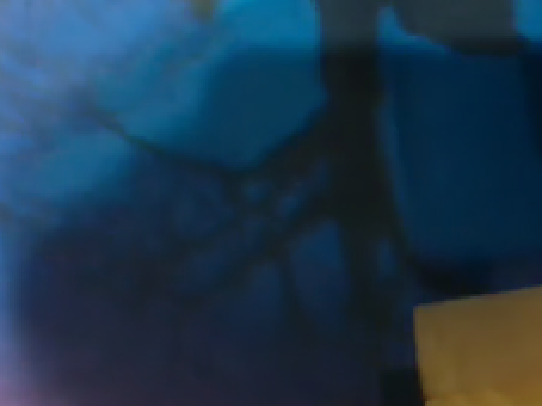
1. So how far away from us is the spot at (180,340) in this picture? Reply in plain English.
The camera sees the spot at (180,340) at a depth of 11.2 in.
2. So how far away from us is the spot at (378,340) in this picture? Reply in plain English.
The camera sees the spot at (378,340) at a depth of 11.0 in.
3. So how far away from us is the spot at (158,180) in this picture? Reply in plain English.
The camera sees the spot at (158,180) at a depth of 10.6 in.
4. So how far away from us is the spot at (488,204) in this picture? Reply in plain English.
The camera sees the spot at (488,204) at a depth of 10.4 in.
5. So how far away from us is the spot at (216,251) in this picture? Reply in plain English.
The camera sees the spot at (216,251) at a depth of 10.8 in.
